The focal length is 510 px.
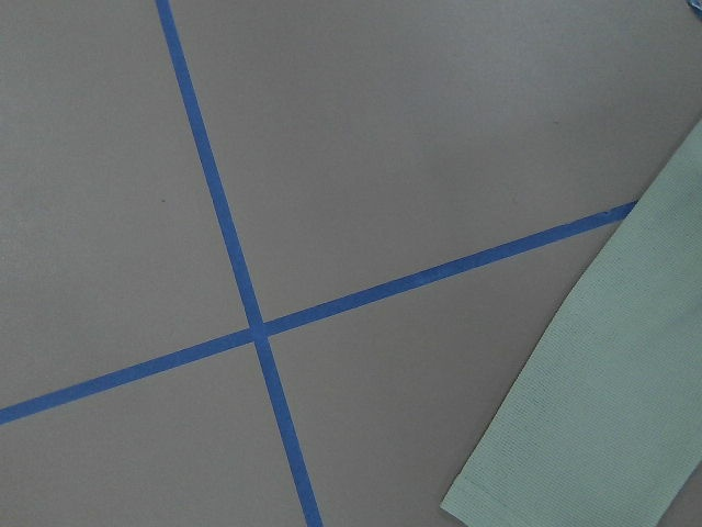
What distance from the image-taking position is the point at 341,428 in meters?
0.34

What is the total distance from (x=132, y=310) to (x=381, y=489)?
0.21 meters

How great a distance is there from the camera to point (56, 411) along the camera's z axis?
34.4cm

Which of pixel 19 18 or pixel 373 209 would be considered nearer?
pixel 373 209

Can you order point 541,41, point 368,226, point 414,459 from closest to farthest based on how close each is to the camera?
point 414,459
point 368,226
point 541,41

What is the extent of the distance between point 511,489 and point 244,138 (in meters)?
0.31

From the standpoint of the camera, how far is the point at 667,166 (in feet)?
1.23

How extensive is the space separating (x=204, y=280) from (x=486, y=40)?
0.919 ft

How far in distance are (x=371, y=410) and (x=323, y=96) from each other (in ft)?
0.76

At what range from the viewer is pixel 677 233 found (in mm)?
365

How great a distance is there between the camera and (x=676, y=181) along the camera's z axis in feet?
1.22

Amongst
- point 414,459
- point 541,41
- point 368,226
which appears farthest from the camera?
point 541,41

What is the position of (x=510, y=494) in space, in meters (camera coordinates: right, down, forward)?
(0.104, 0.150, 0.334)

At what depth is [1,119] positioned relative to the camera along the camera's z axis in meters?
0.38

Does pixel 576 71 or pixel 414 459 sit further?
pixel 576 71

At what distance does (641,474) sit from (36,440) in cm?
40.3

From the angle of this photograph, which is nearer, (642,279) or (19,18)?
(642,279)

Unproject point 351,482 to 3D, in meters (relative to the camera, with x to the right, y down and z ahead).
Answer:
(0.000, 0.142, 0.336)

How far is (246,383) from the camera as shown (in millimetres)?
347

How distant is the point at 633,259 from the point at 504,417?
146 millimetres

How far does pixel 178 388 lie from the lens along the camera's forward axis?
0.35 m

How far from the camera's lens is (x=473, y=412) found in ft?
1.13

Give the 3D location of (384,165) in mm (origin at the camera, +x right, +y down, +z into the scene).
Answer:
(24, -74, 375)
